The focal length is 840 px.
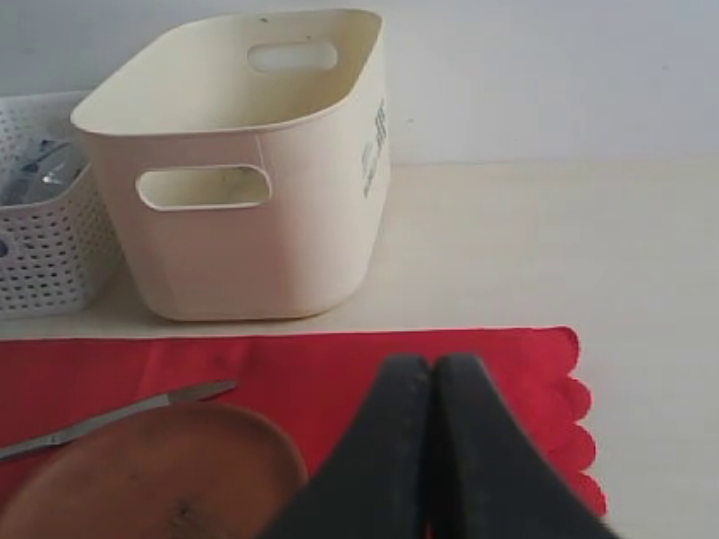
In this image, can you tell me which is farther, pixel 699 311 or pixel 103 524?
pixel 699 311

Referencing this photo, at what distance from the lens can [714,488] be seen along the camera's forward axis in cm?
40.5

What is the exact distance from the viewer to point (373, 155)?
606 millimetres

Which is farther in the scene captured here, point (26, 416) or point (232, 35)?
point (232, 35)

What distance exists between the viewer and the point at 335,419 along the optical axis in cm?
47.0

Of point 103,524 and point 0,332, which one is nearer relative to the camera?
point 103,524

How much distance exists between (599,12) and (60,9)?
1.468 ft

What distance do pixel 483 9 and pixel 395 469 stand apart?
2.003 feet

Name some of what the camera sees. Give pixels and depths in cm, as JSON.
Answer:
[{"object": "cream bin", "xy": [249, 253], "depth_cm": 53.2}]

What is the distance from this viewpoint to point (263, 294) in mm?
552

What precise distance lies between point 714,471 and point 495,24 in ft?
1.258

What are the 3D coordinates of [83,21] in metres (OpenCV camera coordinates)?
(-0.234, -0.211, 0.724)

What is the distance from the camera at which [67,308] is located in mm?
613

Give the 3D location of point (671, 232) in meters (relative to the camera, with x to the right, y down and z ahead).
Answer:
(0.223, -0.026, 0.593)

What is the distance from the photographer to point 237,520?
1.379 feet

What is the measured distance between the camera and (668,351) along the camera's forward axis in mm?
489

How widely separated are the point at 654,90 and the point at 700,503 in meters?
0.370

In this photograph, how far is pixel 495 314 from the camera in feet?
1.772
